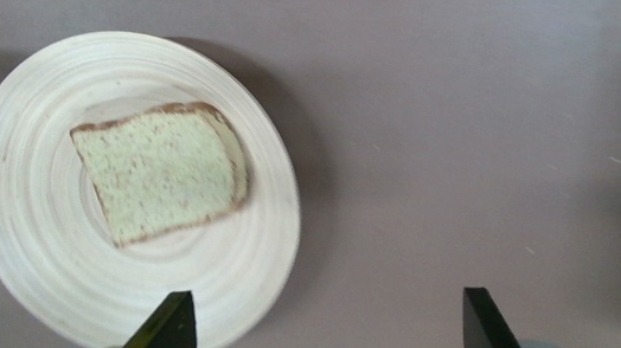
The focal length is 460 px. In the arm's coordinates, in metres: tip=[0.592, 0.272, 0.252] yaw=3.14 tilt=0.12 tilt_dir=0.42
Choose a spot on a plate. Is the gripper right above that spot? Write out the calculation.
Plate: at (87, 288)
Spot straight below the gripper: (375, 151)
Offset right in the image ≈ -0.278 m
Offset up in the image ≈ -0.132 m
Image right, in the arm's axes = (cos(yaw), sin(yaw)) = (cos(3.14), sin(3.14)) = (-1.000, 0.002)
Image up, in the arm's axes = (-sin(yaw), cos(yaw)) = (-0.002, -1.000)
Move = offset right × image right + offset up × image up = -0.278 × (-1.000, 0.002) + (-0.132) × (-0.002, -1.000) = (0.278, 0.131) m
Goal = tip + move = (0.592, 0.272) + (0.278, 0.131) = (0.870, 0.403) m
Length of the move = √(0.278² + 0.131²) = 0.307 m
Lined up (within 0.02 m)? 0.307 ≥ 0.02, so no
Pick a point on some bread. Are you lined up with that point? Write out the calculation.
Bread: at (165, 167)
Spot straight below the gripper: (375, 151)
Offset right in the image ≈ -0.179 m
Offset up in the image ≈ -0.008 m
Image right, in the arm's axes = (cos(yaw), sin(yaw)) = (cos(3.14), sin(3.14)) = (-1.000, 0.002)
Image up, in the arm's axes = (-sin(yaw), cos(yaw)) = (-0.002, -1.000)
Move = offset right × image right + offset up × image up = -0.179 × (-1.000, 0.002) + (-0.008) × (-0.002, -1.000) = (0.179, 0.008) m
Goal = tip + move = (0.592, 0.272) + (0.179, 0.008) = (0.771, 0.280) m
Length of the move = √(0.179² + 0.008²) = 0.179 m
Lined up (within 0.02 m)? 0.179 ≥ 0.02, so no
